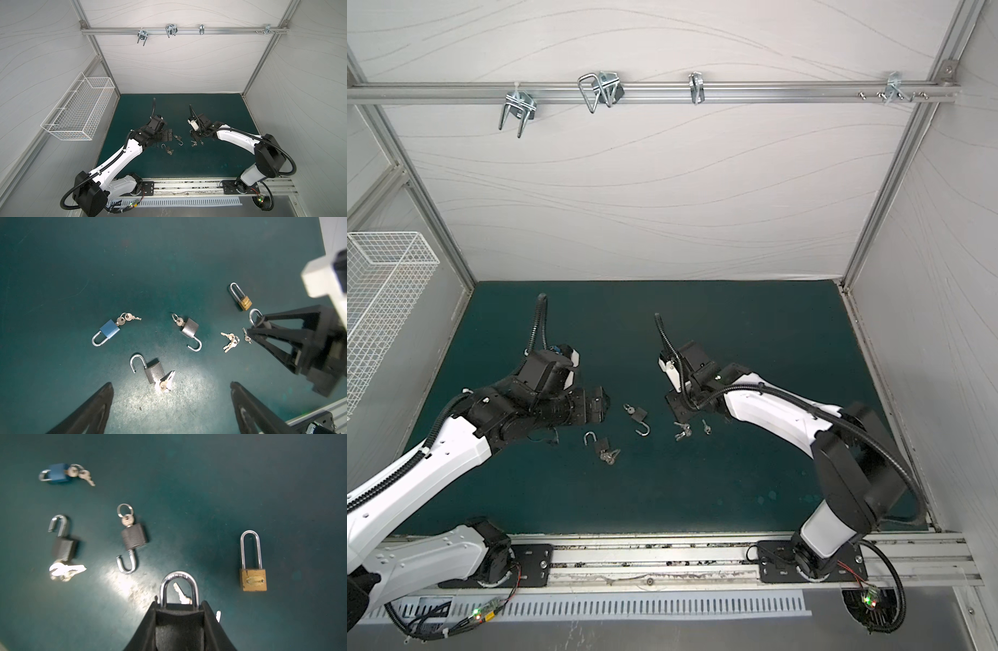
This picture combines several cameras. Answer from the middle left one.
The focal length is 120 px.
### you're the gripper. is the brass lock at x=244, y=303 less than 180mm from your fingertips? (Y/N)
N.

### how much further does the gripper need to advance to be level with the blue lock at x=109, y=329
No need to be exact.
0.13m.

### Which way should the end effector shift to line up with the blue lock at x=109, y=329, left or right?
Left.

